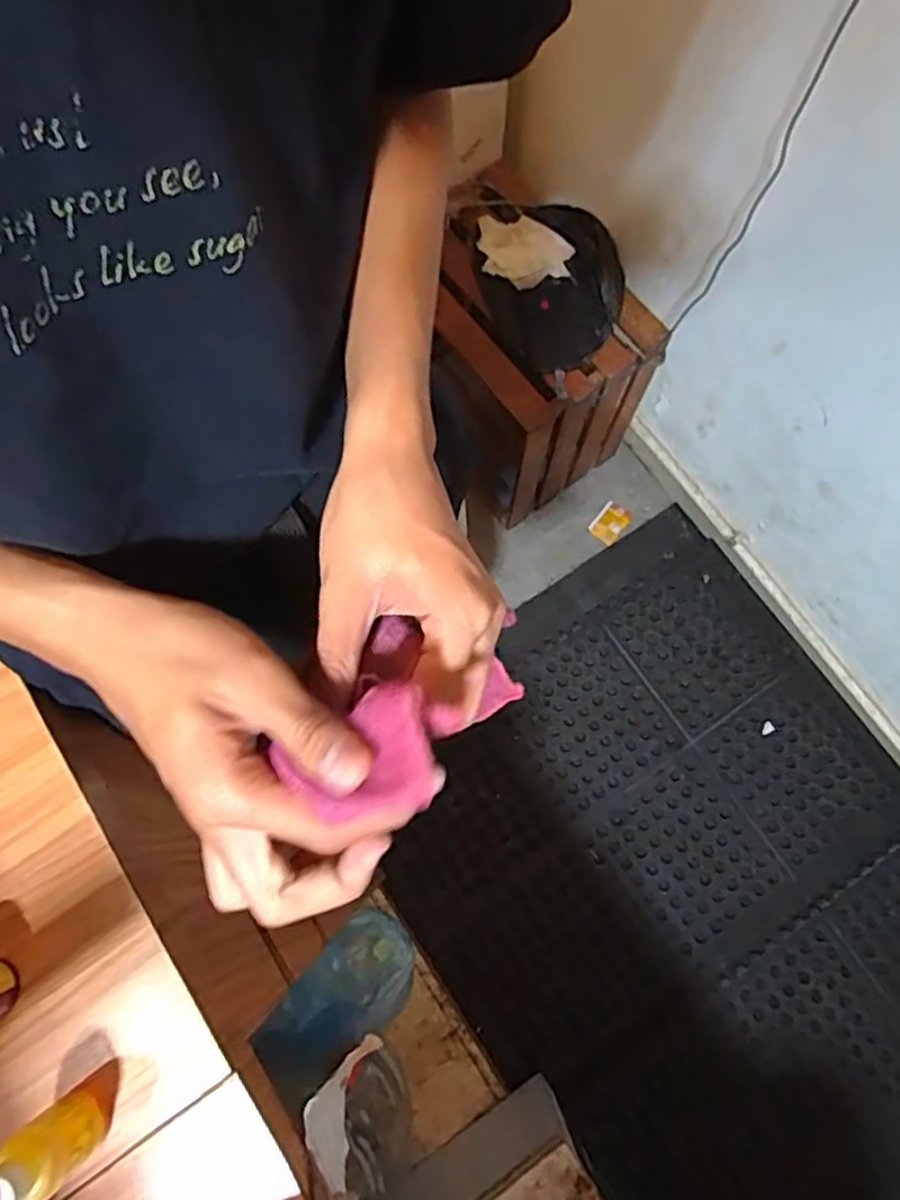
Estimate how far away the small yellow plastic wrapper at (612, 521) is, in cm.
152.1
